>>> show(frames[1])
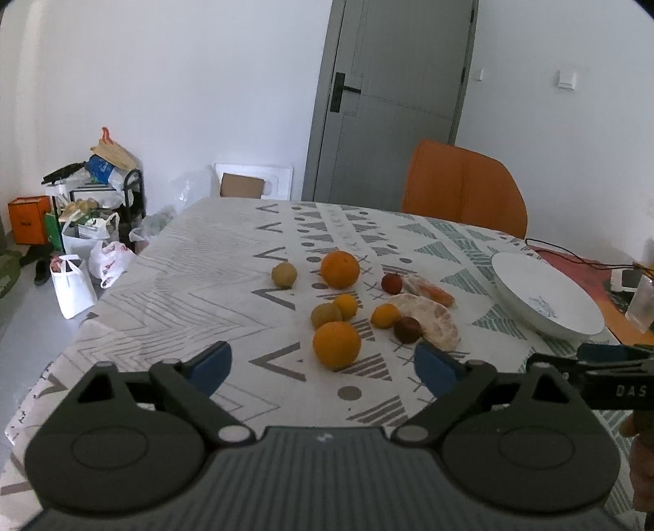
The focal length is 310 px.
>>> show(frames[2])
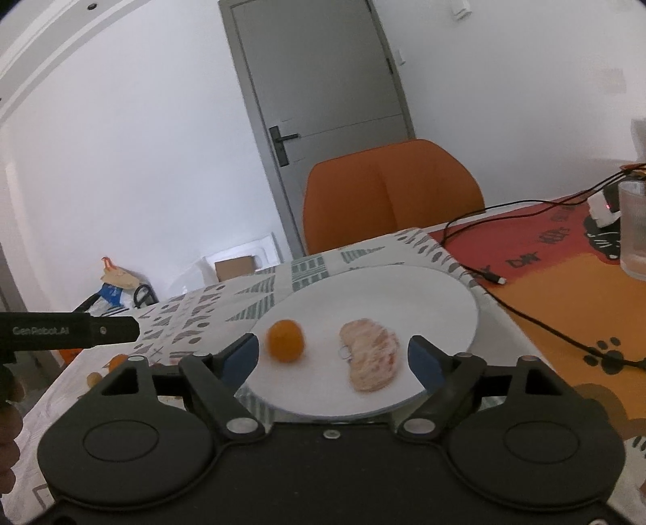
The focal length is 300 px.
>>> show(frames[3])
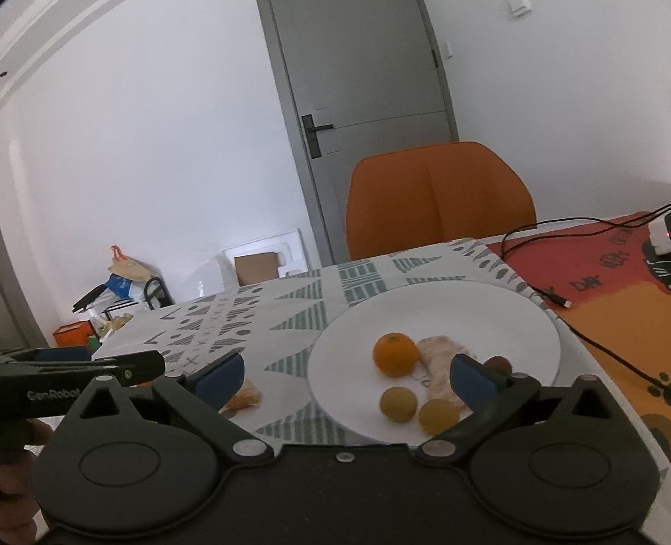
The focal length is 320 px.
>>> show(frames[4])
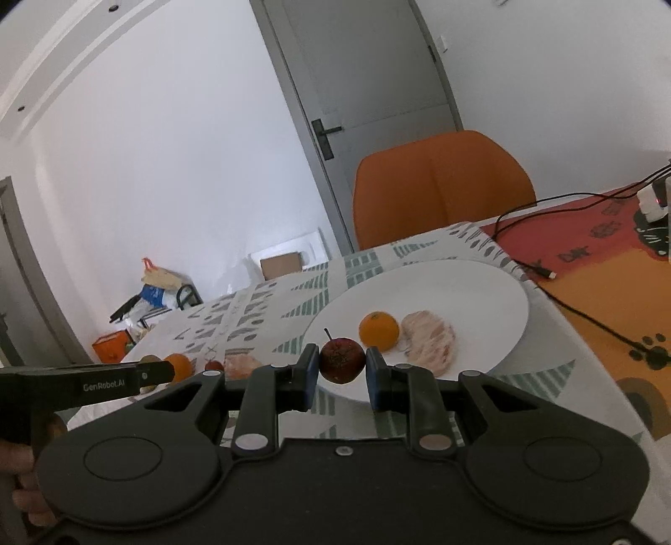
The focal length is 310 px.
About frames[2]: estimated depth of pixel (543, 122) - 0.618 m.
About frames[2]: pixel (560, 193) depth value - 0.659 m.
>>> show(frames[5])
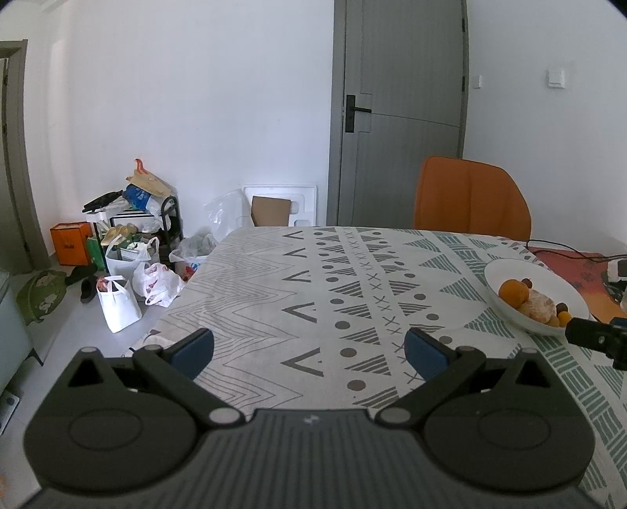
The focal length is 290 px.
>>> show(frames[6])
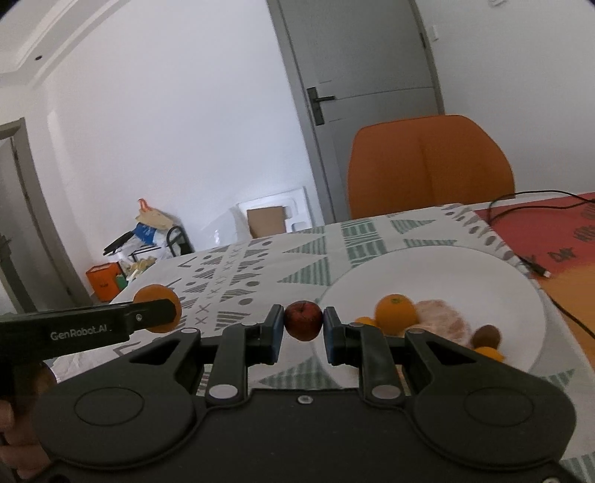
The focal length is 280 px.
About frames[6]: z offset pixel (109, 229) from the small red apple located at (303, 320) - 1.840 m.
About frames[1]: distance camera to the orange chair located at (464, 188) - 0.858 m.
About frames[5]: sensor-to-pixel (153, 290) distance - 1.409 m.
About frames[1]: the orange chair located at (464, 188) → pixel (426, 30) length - 1.238 m.
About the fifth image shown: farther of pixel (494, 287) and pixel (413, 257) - Pixel (413, 257).
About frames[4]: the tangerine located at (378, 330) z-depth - 0.279 m.
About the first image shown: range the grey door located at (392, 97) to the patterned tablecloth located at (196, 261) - 1.617 m.
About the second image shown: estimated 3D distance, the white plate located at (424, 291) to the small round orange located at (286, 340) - 0.138 m.
